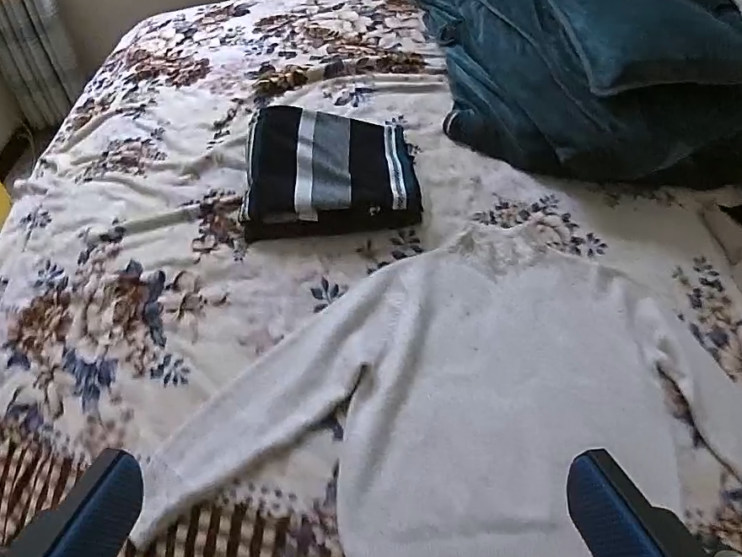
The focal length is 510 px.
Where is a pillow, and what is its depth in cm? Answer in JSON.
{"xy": [617, 56], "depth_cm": 73.2}
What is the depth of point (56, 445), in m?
0.627
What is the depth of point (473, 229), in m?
0.791
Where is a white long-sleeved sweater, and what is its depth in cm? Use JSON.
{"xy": [482, 392], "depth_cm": 61.0}
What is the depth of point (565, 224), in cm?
80.0
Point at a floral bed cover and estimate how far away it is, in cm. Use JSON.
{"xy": [78, 267], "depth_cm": 81.2}
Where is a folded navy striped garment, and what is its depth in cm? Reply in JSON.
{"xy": [332, 173], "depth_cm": 80.9}
